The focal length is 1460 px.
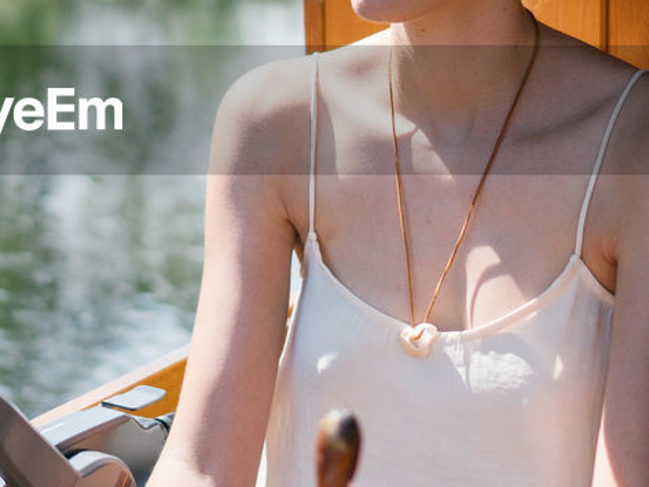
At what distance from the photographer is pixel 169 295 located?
26.9ft

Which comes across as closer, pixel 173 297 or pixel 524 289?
pixel 524 289

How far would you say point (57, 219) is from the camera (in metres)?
9.89

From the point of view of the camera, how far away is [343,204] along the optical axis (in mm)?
1520

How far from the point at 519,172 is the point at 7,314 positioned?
20.9 feet

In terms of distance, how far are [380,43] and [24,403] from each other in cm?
486

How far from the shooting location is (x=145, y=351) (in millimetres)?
7143

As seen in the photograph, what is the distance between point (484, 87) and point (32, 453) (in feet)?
2.17

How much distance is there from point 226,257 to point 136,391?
2.15 feet

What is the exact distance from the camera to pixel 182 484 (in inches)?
54.9

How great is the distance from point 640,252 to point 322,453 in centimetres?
63

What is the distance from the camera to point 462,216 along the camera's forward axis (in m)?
1.48

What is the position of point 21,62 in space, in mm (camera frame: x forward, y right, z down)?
(16881, -3561, -2115)

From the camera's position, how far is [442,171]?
1.51 m

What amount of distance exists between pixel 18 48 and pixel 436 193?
17.3 meters

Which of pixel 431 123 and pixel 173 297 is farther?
pixel 173 297

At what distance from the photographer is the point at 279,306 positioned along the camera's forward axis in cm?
150

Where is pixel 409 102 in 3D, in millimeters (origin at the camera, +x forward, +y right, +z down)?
(1574, 90, -151)

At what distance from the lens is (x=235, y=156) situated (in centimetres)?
154

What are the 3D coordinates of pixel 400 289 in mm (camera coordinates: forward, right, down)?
(1472, 74, 45)

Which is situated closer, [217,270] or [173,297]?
[217,270]
